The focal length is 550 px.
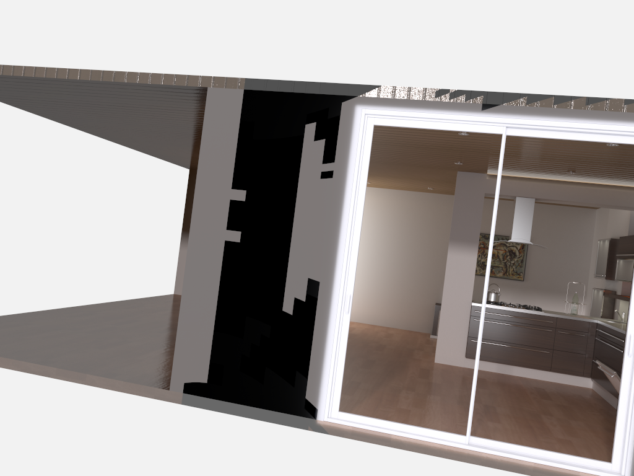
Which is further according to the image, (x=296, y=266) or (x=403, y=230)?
(x=403, y=230)

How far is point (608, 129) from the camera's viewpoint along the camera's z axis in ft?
13.6

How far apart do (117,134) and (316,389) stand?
5509 millimetres

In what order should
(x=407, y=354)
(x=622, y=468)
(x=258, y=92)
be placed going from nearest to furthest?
(x=622, y=468)
(x=258, y=92)
(x=407, y=354)

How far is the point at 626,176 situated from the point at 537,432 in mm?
3427

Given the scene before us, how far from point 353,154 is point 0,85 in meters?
4.02

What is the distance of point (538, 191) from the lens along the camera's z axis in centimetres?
747

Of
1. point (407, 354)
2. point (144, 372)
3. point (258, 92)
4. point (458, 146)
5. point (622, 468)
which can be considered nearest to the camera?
point (622, 468)

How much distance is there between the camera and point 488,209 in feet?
34.2

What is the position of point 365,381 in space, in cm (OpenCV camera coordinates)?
(54, 159, 607)

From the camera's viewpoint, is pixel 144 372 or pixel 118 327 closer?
pixel 144 372

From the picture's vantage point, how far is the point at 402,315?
10711 millimetres

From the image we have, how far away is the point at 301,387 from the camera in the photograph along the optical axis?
4575mm

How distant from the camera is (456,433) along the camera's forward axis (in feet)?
15.2

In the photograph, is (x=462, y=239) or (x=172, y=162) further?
(x=172, y=162)

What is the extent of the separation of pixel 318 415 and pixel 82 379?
223cm

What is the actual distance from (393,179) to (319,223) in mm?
5047

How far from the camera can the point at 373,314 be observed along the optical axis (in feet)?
35.6

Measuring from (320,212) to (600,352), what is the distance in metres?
4.51

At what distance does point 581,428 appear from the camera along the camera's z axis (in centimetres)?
525

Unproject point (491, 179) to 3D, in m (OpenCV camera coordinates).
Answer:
(2.43, -0.81, 7.61)

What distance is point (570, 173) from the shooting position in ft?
22.3

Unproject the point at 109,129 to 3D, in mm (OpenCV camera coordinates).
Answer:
(-2960, -1549, 7825)
